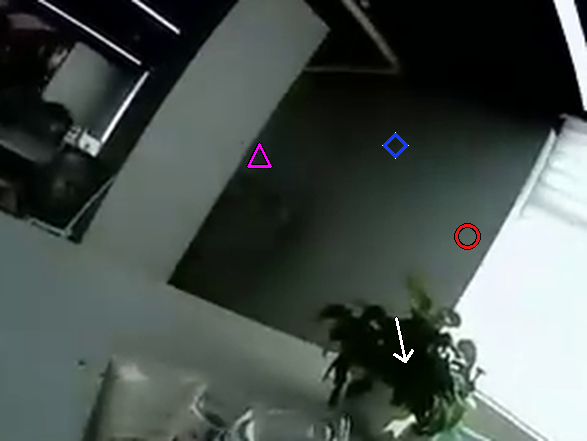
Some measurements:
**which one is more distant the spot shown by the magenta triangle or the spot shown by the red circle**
spot shown by the magenta triangle

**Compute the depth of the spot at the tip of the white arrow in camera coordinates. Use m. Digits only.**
0.87

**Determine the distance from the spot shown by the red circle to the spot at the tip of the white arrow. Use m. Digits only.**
1.87

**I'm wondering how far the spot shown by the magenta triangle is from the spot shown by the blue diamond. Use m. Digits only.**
1.31

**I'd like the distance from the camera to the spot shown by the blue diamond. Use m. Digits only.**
3.19

